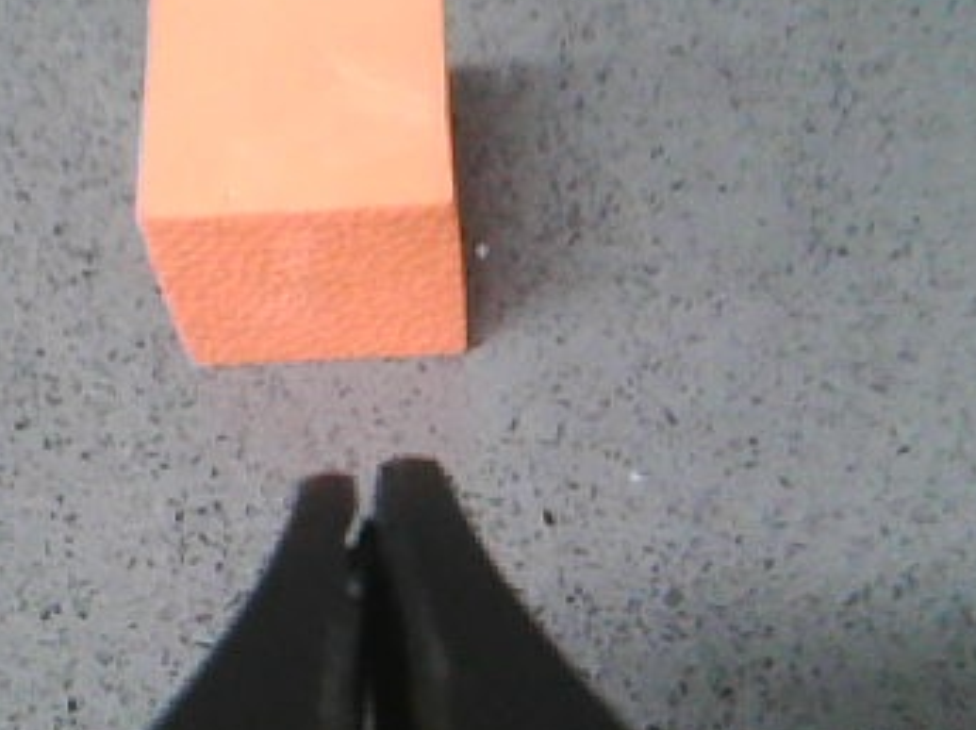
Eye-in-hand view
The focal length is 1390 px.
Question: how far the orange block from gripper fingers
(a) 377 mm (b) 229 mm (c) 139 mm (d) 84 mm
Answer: c

